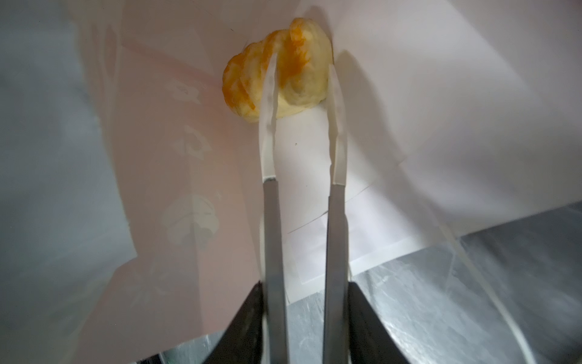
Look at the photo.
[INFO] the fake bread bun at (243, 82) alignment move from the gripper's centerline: 48 mm left; 76 mm up
